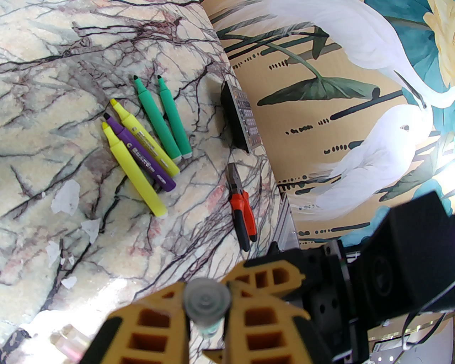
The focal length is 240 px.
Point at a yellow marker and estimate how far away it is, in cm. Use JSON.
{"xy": [128, 119], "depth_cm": 24.2}
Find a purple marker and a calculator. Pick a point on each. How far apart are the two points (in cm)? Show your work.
Purple marker: at (144, 159), depth: about 25.1 cm
Calculator: at (236, 104), depth: about 40.4 cm
Offset in the image plane: about 16.1 cm
Depth offset = 40.4 - 25.1 = 15.3 cm
Total distance = sqrt(offset in the image plane^2 + depth offset^2) = sqrt(16.1^2 + 15.3^2) = 22.2 cm
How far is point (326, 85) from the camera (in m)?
0.535
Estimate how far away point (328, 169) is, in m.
0.636
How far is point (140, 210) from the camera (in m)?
0.250
